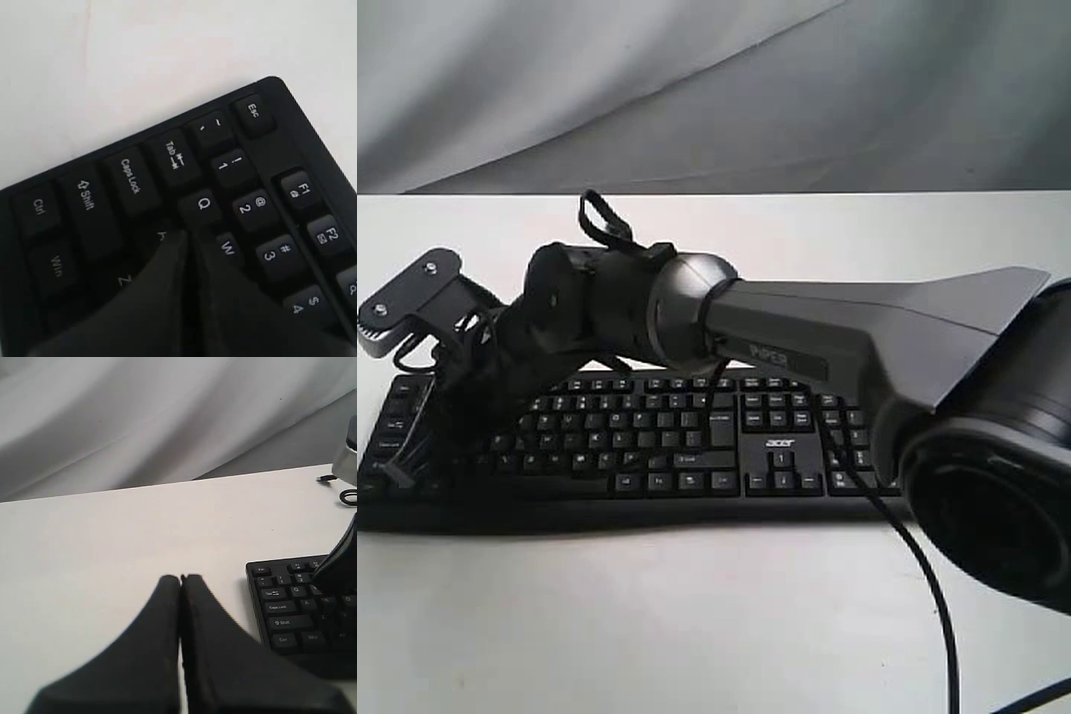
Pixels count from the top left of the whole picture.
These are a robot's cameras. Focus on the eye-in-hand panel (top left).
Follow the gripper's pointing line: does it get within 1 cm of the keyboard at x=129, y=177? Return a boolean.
False
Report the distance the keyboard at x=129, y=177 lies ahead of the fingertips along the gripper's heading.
4.1 cm.
